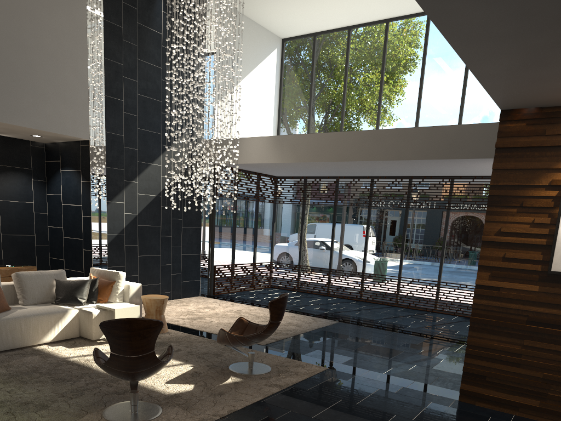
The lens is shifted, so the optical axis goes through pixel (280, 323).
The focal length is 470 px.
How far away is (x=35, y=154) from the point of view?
8.20 meters

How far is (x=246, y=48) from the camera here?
33.7 feet

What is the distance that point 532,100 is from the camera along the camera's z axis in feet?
12.9

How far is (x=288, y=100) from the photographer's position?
448 inches

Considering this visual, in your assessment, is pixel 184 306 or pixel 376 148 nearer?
pixel 376 148

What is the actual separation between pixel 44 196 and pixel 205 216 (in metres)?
3.08

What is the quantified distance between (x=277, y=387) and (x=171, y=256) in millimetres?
5406

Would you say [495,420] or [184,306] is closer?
[495,420]

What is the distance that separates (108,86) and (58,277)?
3.42 meters

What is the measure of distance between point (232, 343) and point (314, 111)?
786 cm

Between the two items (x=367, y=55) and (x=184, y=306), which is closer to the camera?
(x=184, y=306)

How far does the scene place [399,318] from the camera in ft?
30.3

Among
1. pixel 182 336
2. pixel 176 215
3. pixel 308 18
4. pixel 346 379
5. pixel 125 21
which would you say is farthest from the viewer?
pixel 308 18

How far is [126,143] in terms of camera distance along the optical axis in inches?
322

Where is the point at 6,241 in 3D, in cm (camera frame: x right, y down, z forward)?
(-466, -140, 803)

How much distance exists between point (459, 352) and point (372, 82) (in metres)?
6.57

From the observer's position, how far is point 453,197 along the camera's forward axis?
9.59m

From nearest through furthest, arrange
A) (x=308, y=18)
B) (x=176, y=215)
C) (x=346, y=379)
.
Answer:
(x=346, y=379) < (x=176, y=215) < (x=308, y=18)

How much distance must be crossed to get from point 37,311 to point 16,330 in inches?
15.3

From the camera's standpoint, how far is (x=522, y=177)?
426 centimetres

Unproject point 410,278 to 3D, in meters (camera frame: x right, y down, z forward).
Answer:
(2.82, -0.98, 10.25)

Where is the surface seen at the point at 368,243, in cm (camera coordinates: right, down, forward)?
(201, -184, 1075)

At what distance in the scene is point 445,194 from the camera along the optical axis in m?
9.60
